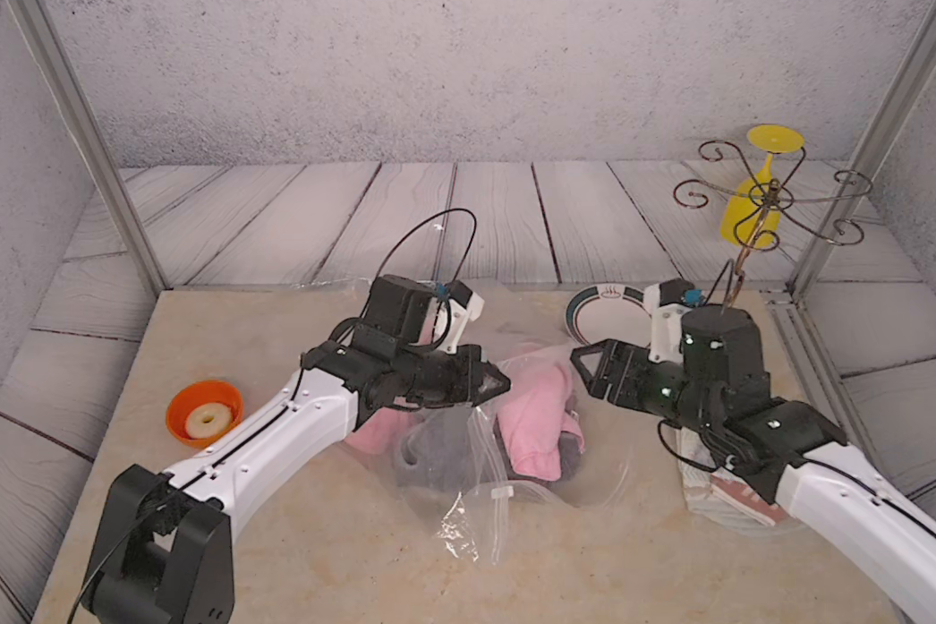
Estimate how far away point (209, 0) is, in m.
0.891
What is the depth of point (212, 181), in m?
1.110
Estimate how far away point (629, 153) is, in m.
1.070
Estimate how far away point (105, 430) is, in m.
1.050
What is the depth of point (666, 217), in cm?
117.2
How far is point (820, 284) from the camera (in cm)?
122.4
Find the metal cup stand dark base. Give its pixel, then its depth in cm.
(772, 198), 90.3 cm
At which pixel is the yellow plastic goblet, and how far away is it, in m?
(753, 216), 0.899 m
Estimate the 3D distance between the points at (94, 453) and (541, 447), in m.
0.674
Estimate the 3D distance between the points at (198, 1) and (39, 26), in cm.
20.7
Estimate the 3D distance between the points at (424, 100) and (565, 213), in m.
0.316
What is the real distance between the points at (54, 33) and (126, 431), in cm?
57.3
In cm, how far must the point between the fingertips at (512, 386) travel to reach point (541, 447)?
10.2
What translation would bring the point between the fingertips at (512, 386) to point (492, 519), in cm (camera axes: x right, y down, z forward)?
-2.5, 15.9, -1.4
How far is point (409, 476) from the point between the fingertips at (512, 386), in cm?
18.0
